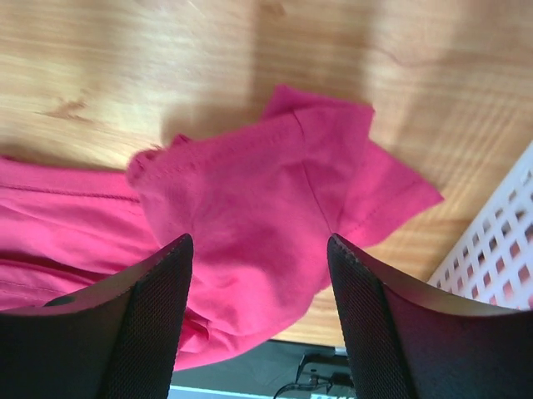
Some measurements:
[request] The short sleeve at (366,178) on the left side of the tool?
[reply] No.
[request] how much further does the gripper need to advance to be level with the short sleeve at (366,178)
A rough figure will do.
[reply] About 4 centimeters along the axis.
